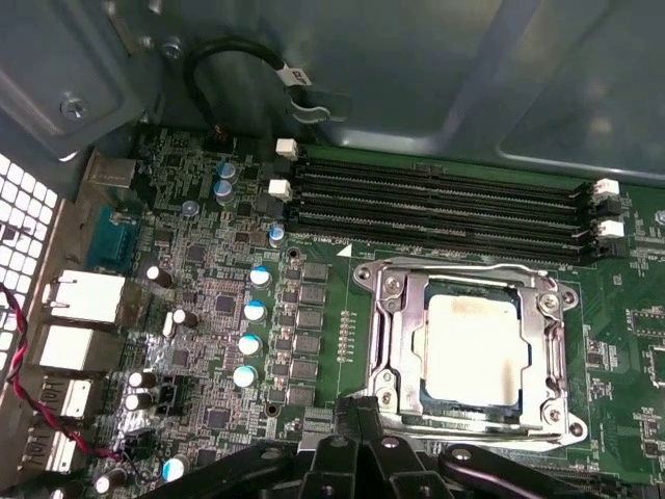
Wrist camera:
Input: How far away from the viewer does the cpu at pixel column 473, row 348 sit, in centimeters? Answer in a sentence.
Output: The estimated depth of the cpu at pixel column 473, row 348 from the camera is 17.2 centimeters.
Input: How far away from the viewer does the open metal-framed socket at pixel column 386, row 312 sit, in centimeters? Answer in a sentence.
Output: The estimated depth of the open metal-framed socket at pixel column 386, row 312 from the camera is 17.7 centimeters.
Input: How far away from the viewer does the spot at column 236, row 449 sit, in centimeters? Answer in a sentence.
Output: The estimated depth of the spot at column 236, row 449 from the camera is 16.3 centimeters.
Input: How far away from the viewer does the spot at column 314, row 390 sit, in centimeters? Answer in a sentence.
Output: The estimated depth of the spot at column 314, row 390 from the camera is 16.8 centimeters.
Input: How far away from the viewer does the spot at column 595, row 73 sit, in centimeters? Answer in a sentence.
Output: The estimated depth of the spot at column 595, row 73 from the camera is 14.5 centimeters.
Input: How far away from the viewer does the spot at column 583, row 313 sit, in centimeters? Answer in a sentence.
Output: The estimated depth of the spot at column 583, row 313 from the camera is 18.7 centimeters.
